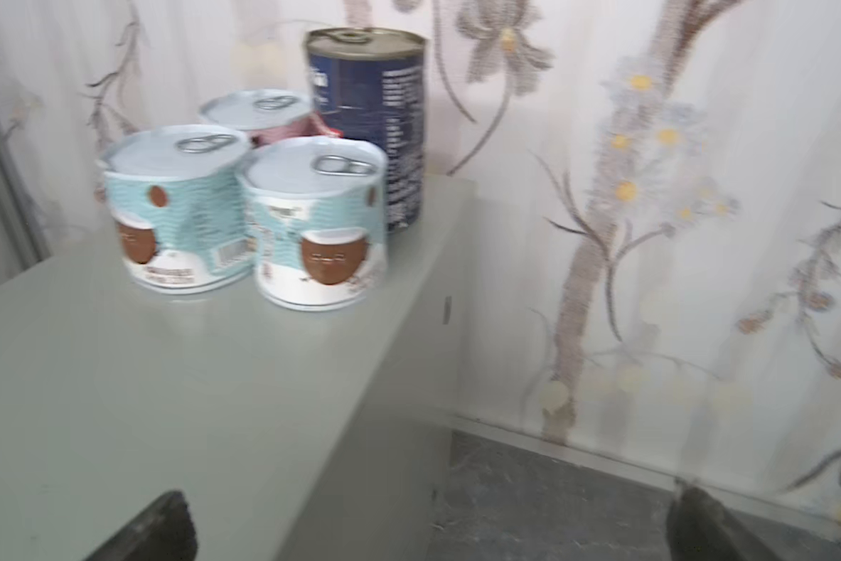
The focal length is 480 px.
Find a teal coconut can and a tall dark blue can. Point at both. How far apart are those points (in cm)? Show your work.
Teal coconut can: pixel (309, 180), depth ≈ 23.6 cm
Tall dark blue can: pixel (366, 64), depth ≈ 25.7 cm
Gap in the image plane ≈ 6.5 cm
Depth gap = 25.7 - 23.6 = 2.1 cm
Total distance = sqrt(gap in the image plane^2 + depth gap^2) = sqrt(6.5^2 + 2.1^2) = 6.8 cm
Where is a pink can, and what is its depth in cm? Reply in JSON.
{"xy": [271, 114], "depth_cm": 31.2}
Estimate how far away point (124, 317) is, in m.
0.240
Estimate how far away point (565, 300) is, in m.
0.555
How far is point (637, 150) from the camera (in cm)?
46.4
